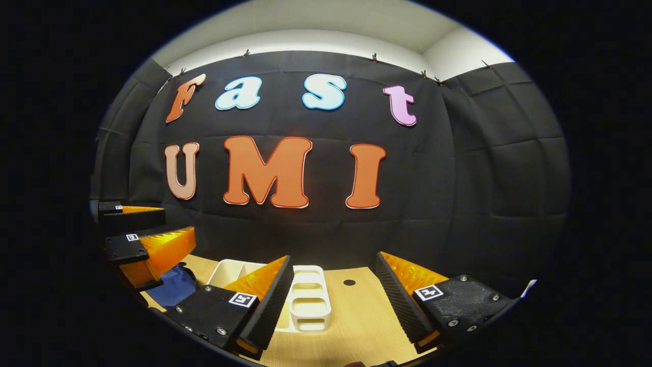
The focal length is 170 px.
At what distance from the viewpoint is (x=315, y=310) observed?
0.308 metres

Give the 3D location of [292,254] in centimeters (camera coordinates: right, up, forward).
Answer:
(-15.9, -34.6, 68.5)

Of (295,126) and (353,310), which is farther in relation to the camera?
(295,126)

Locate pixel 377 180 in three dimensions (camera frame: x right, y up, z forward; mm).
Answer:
(219, 35, 695)

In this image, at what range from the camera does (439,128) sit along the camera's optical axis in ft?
2.272

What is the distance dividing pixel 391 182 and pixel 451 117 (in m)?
0.649

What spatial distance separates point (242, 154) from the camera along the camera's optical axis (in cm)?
59.8

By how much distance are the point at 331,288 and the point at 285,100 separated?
0.947m

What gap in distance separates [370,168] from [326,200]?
238 millimetres

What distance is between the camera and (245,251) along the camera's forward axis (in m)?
0.655

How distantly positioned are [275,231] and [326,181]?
327 mm

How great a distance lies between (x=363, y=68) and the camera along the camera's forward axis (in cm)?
63.7

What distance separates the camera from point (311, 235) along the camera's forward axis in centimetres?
68.2

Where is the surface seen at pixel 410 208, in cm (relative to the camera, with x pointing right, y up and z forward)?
(40.9, -11.6, 72.9)

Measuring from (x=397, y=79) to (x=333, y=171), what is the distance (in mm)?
716

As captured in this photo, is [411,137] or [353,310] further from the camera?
[411,137]

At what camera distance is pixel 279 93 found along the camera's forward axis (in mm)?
604

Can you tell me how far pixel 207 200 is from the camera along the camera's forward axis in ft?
1.964

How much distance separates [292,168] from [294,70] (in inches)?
22.42

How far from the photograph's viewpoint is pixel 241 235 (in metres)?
0.645
